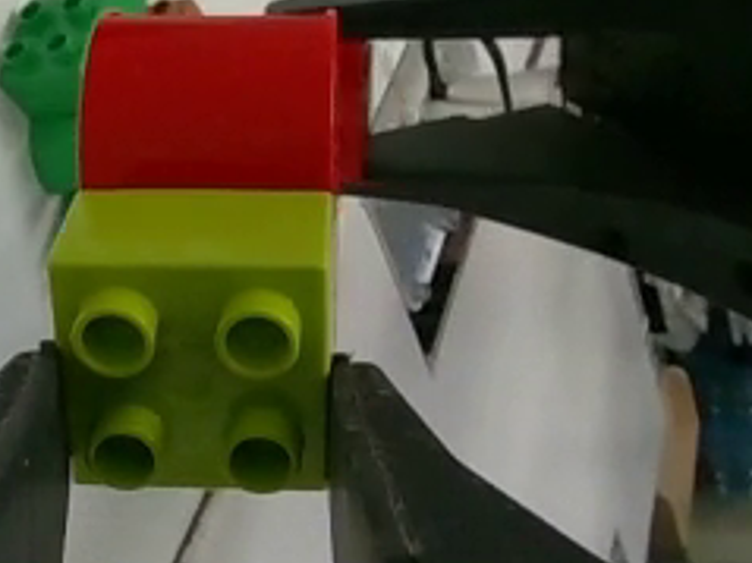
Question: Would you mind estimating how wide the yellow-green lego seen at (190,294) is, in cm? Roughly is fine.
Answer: approx. 3 centimetres

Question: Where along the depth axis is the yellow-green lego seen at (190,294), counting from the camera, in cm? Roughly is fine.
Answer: approx. 14 centimetres

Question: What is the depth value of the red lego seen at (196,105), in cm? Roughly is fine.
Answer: approx. 16 centimetres

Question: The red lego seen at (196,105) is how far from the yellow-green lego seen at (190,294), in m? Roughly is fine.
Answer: approx. 0.03 metres

